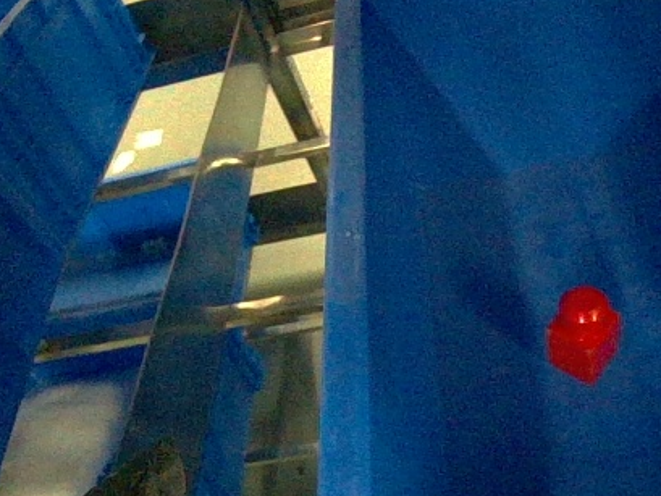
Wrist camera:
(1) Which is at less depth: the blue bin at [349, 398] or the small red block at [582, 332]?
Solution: The blue bin.
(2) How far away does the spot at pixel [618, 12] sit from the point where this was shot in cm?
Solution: 43.6 centimeters.
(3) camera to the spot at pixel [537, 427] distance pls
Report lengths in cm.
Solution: 36.4 centimeters.
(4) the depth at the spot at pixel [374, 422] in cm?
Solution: 22.0 centimeters.
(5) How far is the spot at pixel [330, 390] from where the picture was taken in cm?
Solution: 22.6 centimeters.
